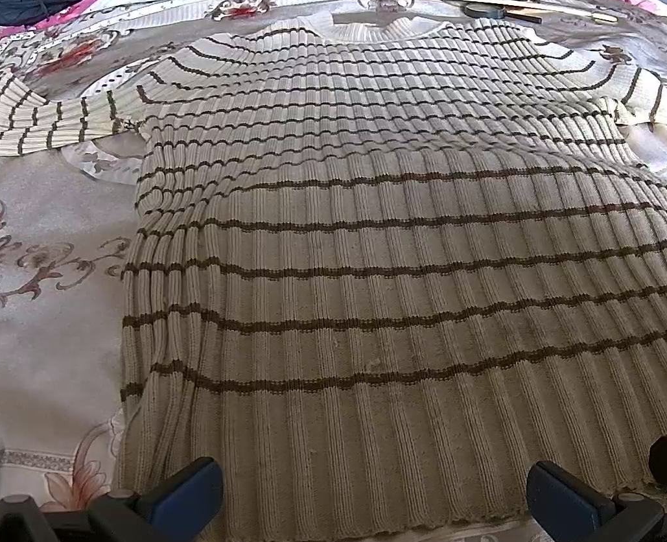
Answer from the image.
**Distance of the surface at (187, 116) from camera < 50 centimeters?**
Yes

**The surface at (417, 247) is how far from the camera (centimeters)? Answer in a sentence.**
Relative to the camera, the surface at (417, 247) sits at a depth of 21.6 centimeters.

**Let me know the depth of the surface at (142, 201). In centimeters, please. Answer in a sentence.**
Looking through the camera, the surface at (142, 201) is about 27.1 centimeters away.

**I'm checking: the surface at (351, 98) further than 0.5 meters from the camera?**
No

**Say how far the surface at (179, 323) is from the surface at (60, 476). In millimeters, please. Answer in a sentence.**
Between the surface at (179, 323) and the surface at (60, 476), the distance is 78 millimeters.

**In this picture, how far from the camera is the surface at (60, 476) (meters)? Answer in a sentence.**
In camera coordinates, the surface at (60, 476) has a depth of 0.153 meters.

